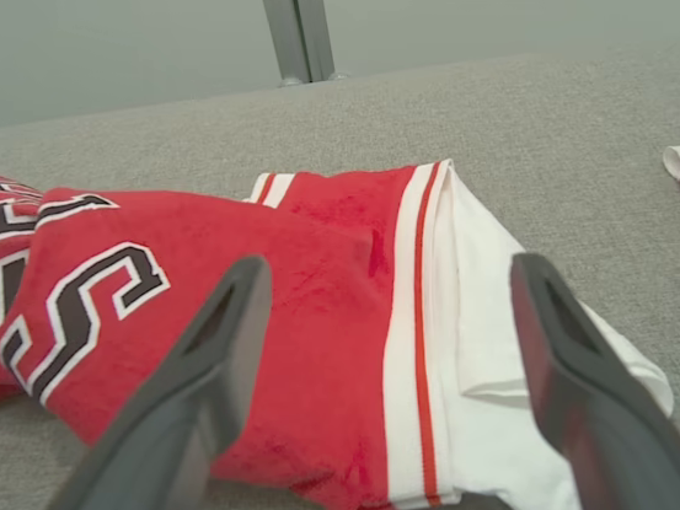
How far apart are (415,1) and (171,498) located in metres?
0.767

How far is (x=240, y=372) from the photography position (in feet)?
0.298

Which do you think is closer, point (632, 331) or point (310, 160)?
point (632, 331)

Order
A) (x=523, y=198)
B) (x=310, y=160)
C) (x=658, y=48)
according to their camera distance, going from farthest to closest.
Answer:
(x=658, y=48) > (x=310, y=160) > (x=523, y=198)

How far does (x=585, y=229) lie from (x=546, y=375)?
19.7 cm

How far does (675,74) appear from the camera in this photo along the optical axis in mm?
378

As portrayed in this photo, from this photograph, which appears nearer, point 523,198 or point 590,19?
point 523,198

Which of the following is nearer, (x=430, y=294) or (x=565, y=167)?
(x=430, y=294)

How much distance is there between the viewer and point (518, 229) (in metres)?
0.269

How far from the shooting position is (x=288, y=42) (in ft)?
2.585

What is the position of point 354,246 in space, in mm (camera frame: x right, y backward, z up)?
(6, -229, 3)

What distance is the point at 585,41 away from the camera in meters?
0.768

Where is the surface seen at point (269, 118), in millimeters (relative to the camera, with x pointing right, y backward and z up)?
(-47, -402, 91)

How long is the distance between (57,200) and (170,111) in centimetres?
25.9

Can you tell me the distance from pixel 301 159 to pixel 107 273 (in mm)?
175

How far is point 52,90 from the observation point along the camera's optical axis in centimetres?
82.6

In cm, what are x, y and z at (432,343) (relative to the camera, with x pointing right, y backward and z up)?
(3.0, -20.1, -2.9)

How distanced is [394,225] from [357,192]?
33mm

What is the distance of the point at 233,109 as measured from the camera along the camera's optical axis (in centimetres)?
43.2

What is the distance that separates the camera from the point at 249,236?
0.206 meters

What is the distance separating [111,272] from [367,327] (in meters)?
0.083

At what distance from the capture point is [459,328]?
0.204 meters

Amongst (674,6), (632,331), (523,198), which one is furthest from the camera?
(674,6)
